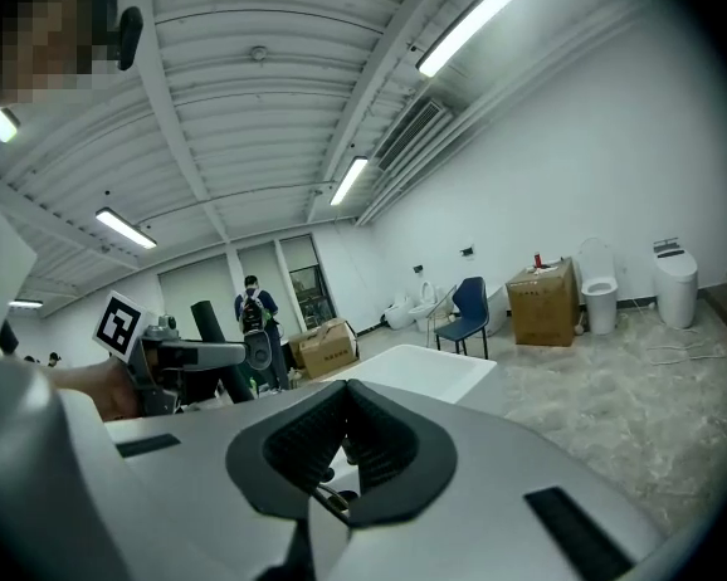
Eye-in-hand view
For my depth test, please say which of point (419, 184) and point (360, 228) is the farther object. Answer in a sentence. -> Out of point (419, 184) and point (360, 228), the one further from the camera is point (360, 228).
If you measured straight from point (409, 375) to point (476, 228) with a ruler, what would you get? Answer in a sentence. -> The straight-line distance between point (409, 375) and point (476, 228) is 7.5 ft.
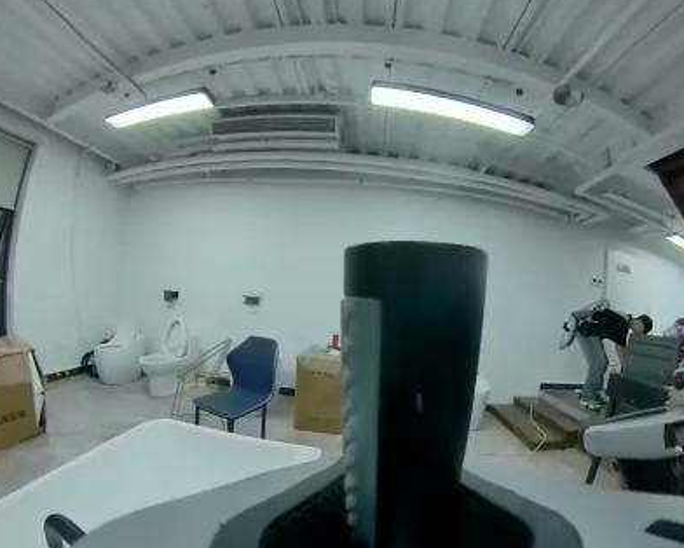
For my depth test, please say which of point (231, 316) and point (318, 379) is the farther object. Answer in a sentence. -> Out of point (231, 316) and point (318, 379), the one further from the camera is point (231, 316).
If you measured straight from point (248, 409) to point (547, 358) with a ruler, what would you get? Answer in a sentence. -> The straight-line distance between point (248, 409) and point (547, 358) is 10.7 ft.
